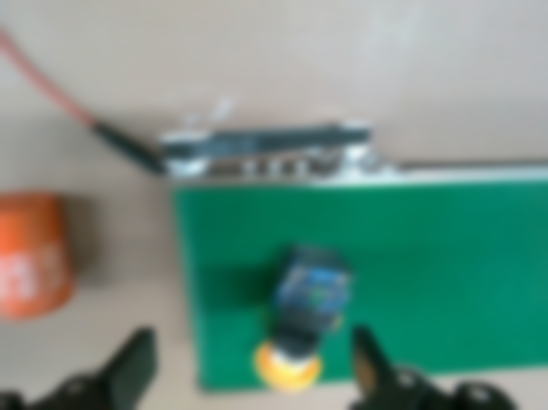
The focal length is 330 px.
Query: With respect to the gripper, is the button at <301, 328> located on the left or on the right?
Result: Right.
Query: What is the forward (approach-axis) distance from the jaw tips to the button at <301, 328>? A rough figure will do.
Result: Roughly 1 in.
